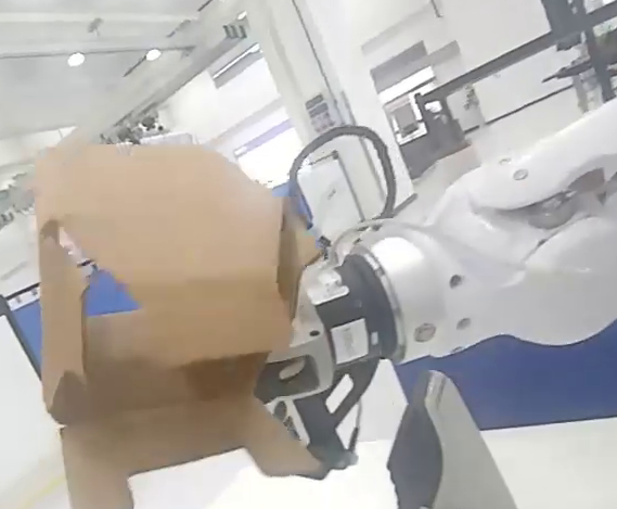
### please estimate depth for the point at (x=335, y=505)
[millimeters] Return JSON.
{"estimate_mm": 579}

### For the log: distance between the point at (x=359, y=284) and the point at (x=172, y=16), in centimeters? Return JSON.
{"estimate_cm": 736}

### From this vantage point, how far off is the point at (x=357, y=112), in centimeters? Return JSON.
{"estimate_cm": 667}

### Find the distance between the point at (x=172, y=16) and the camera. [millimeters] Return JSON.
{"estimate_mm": 6807}

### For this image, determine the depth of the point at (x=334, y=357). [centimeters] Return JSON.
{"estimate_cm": 29}

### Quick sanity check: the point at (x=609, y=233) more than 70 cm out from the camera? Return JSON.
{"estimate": false}

